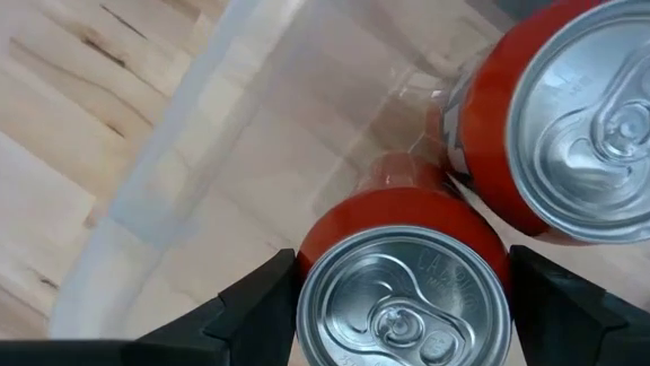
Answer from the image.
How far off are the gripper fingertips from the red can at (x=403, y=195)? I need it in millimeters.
26

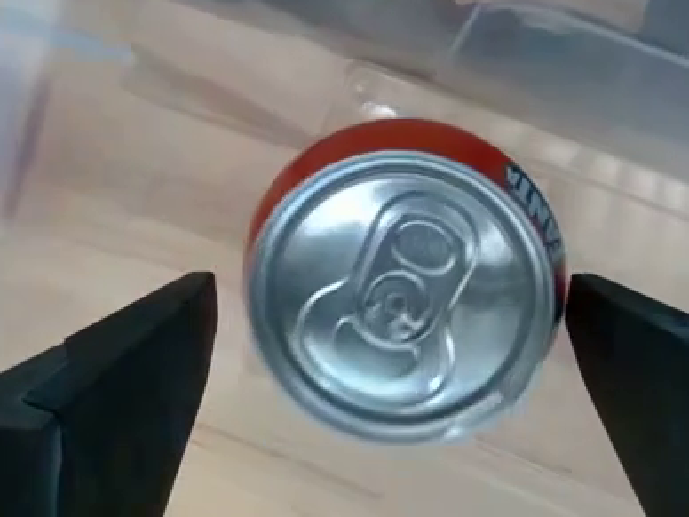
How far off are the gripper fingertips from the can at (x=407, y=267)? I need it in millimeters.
13

